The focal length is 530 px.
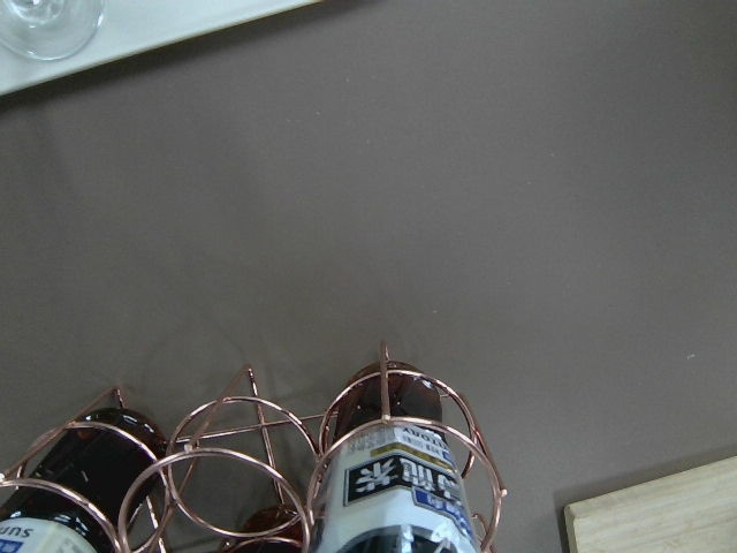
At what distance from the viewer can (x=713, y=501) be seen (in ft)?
1.28

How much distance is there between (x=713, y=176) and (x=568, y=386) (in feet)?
0.57

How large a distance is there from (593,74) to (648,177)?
0.08 metres

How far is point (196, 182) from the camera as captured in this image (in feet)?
1.07

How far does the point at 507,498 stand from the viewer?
38.9 cm

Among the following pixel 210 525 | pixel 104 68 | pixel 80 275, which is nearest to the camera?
pixel 104 68

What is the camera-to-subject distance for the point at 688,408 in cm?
39.0

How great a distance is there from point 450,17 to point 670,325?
25.8 centimetres

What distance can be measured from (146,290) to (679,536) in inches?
16.40

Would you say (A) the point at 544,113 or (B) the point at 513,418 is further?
(B) the point at 513,418

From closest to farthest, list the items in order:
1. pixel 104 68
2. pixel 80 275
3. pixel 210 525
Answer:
pixel 104 68 → pixel 80 275 → pixel 210 525

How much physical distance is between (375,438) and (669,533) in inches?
11.83

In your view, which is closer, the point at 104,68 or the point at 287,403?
the point at 104,68

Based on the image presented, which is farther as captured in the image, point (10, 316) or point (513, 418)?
point (513, 418)

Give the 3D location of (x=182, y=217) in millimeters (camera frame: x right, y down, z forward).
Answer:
(-116, -36, 330)

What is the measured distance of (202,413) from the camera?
0.35 m

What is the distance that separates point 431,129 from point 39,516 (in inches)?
11.47

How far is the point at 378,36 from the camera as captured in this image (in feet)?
1.06

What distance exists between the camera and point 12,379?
33.8 cm

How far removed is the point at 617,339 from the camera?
37.5 cm

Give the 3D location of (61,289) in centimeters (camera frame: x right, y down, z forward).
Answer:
(-19.2, 0.9, 33.1)

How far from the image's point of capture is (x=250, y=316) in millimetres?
346

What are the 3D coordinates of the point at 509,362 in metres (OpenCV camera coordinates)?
(0.097, 0.061, 0.370)
